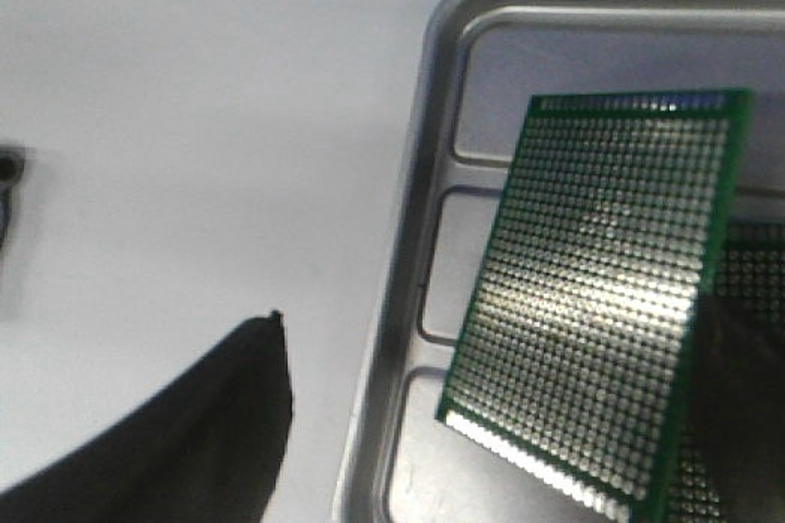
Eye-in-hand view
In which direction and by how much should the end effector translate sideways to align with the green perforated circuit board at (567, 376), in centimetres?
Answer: right: 1.4 cm
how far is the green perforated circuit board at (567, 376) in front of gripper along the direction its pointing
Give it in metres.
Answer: 0.013 m
